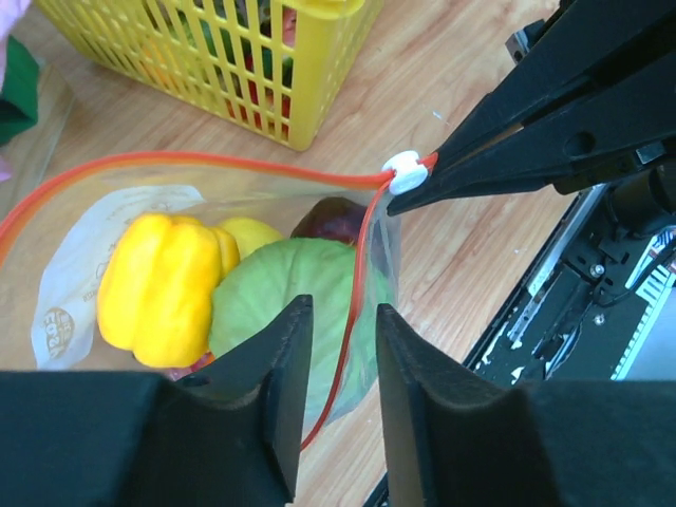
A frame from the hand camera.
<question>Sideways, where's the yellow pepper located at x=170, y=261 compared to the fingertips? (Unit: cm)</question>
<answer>9.3 cm left.</answer>
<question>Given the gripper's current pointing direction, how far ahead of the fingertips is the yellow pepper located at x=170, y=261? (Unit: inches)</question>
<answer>Around 2.1 in.</answer>
